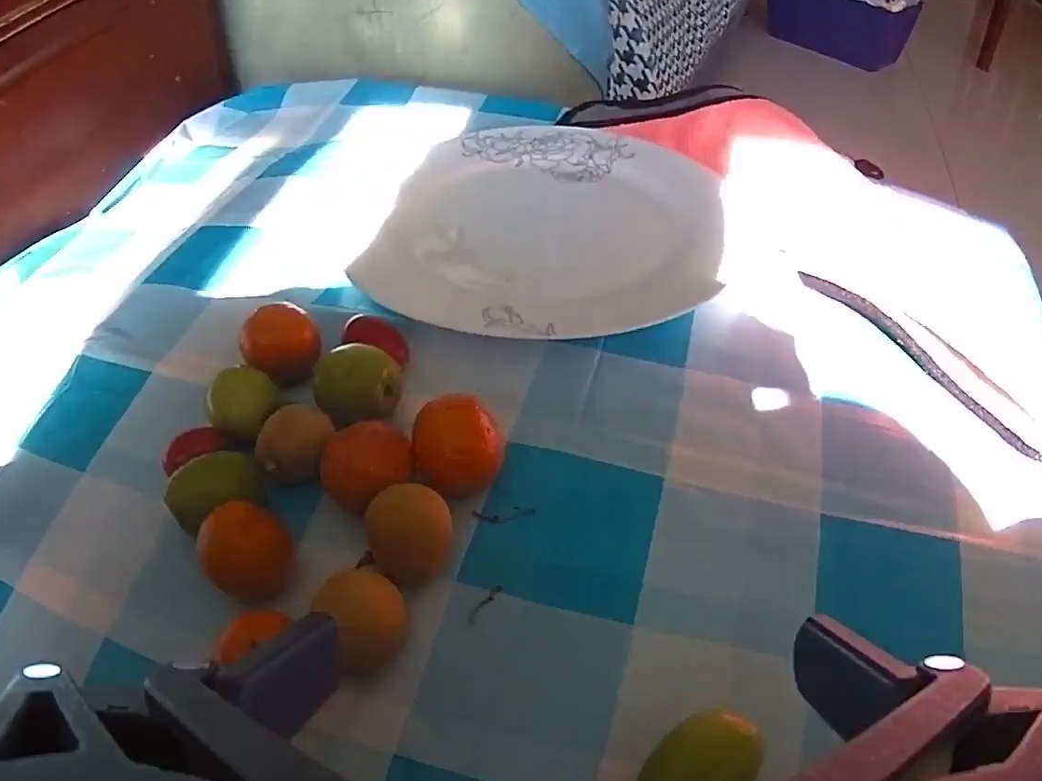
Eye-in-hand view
Input: After rotating the image 180 degrees, is the green fruit at (705, 762) on the left or right of the orange at (456, 434)?
Output: Left.
Input: If y increases upward from the bottom of the image, is the y of the green fruit at (705, 762) minus the y of the orange at (456, 434) negative or positive?
Output: Negative.
Input: If a depth map placed the orange at (456, 434) at the distance where the green fruit at (705, 762) really is, would the mapped distance for the orange at (456, 434) be too high or too low?
Output: Too low.
Input: If the green fruit at (705, 762) should be pushed away from the orange at (456, 434), do the fingers go on its left or right side in the camera image?
Output: Left.
